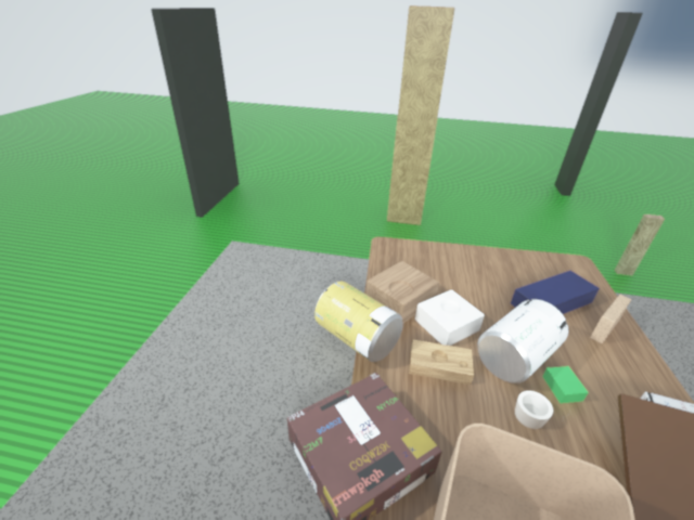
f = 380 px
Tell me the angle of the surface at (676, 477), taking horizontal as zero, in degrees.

16 deg

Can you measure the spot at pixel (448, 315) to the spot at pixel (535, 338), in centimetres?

12.2 centimeters

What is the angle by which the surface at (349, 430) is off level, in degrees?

0 deg

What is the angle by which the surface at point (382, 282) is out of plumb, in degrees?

89 deg

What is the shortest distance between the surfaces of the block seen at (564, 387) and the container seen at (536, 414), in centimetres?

3.0 centimeters

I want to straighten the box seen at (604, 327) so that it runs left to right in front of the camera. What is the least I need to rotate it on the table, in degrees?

42 deg

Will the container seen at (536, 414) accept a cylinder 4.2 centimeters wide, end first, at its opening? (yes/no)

No

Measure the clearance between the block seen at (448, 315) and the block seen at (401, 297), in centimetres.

0.7 centimeters

